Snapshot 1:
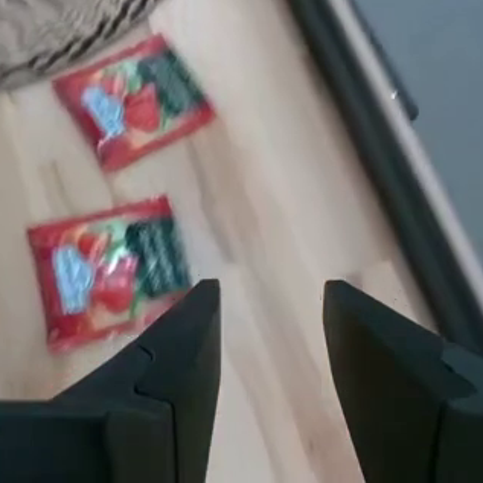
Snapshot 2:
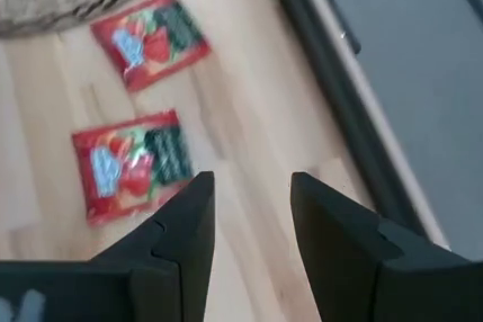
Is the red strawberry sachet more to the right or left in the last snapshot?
Left
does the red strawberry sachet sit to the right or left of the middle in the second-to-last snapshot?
Left
